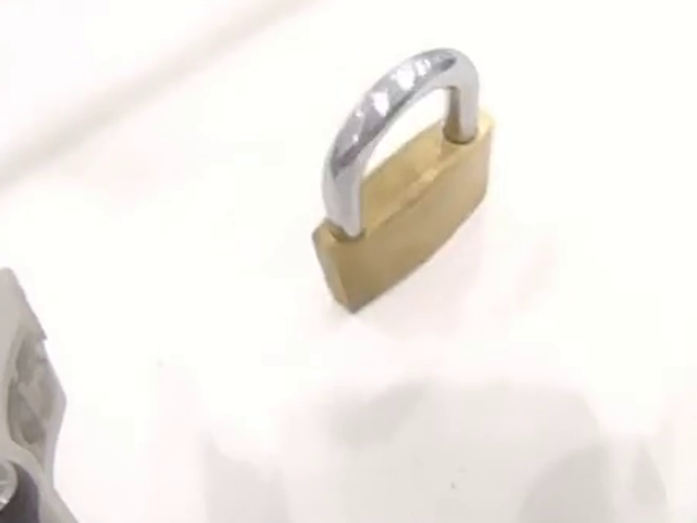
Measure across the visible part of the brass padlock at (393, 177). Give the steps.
True size: about 4.6 cm
Opposite edges: (317, 255), (478, 93)
Apparent size = sqrt((478 - 317)^2 + (255 - 93)^2) = 228 px
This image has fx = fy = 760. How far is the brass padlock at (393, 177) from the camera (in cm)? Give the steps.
Depth = focal length * true size / apparent size = 760 * 4.6 / 228 = 15.3 cm
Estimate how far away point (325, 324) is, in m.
0.174
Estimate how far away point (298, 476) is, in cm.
16.1
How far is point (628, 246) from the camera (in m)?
0.179
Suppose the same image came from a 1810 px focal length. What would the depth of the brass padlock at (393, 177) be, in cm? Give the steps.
Depth = focal length * true size / apparent size = 1810 * 4.6 / 228 = 36.5 cm
